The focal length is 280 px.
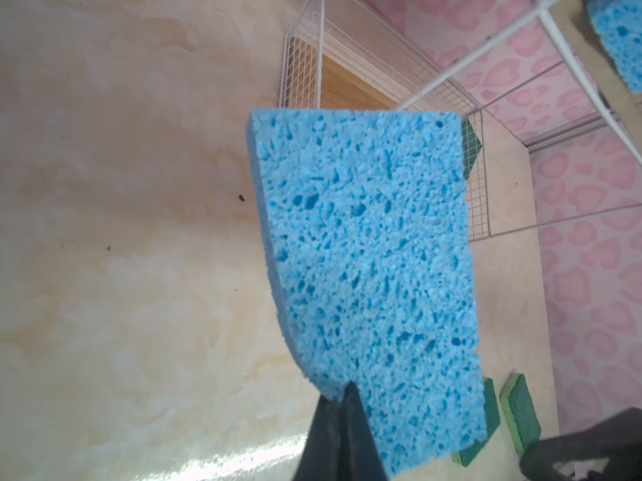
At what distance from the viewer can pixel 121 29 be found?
241 millimetres

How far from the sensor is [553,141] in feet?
2.32

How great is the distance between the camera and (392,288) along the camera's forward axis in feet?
0.30

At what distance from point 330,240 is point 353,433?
0.05 m

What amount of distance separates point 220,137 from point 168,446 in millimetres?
244

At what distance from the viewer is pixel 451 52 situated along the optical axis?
0.54 m

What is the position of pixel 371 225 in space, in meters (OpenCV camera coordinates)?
(0.016, -0.004, 0.086)

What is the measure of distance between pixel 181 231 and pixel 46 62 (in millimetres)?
141

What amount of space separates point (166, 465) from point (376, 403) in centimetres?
20.9

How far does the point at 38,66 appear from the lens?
0.689ft

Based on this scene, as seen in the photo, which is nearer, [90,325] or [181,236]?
[90,325]

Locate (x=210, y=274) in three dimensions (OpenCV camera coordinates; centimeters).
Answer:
(-9.5, 2.7, 24.8)

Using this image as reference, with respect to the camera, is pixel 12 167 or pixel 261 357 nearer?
pixel 12 167

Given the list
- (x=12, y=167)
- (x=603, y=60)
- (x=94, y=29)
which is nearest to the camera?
(x=603, y=60)

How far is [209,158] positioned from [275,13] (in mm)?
200

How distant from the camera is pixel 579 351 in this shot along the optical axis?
61.9 centimetres

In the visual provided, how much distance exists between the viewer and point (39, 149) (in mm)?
203

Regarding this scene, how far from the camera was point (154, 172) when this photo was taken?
23.6 cm

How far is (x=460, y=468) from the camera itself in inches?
15.25

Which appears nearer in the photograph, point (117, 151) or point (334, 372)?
point (334, 372)

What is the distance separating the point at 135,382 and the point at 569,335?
2.839ft

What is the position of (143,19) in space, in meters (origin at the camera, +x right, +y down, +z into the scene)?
(-0.153, -0.181, 0.251)

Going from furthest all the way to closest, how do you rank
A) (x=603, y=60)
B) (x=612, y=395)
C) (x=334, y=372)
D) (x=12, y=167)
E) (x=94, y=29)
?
(x=612, y=395), (x=94, y=29), (x=12, y=167), (x=603, y=60), (x=334, y=372)
